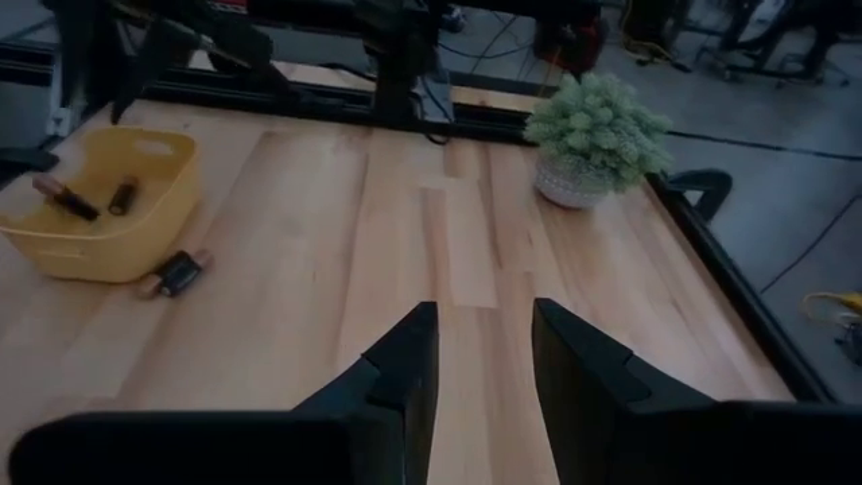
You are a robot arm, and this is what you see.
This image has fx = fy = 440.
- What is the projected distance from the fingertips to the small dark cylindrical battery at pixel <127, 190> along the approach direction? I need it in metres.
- The small dark cylindrical battery at pixel <127, 190> is 0.312 m ahead.
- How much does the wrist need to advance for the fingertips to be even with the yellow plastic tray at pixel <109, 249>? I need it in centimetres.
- About 20.0 cm.
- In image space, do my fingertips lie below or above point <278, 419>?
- The fingertips appear above point <278, 419> in the frame.
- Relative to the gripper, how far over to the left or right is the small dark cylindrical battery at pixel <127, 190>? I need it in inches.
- 12.1 in to the left, more or less.
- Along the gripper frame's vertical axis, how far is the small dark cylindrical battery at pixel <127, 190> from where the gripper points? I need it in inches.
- The TCP, moving up or down in the end effector's frame to center on the small dark cylindrical battery at pixel <127, 190>, needs to go 1.7 in down.
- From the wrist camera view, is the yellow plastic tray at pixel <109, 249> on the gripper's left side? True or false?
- true
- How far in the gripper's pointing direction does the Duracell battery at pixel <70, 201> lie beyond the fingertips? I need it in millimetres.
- 266 mm more.
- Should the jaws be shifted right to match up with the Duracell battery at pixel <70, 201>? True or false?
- false
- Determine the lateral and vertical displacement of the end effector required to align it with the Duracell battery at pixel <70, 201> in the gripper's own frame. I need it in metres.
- To center the Duracell battery at pixel <70, 201> on the tool axis, the gripper moves 0.324 m to the left and 0.041 m down.
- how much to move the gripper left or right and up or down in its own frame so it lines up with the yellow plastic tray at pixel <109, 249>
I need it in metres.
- Aligning the claw with the yellow plastic tray at pixel <109, 249> in the gripper frame takes 0.249 m to the left and 0.060 m down.
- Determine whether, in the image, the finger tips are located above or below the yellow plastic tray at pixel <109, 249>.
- In the image, the finger tips are below the yellow plastic tray at pixel <109, 249>.
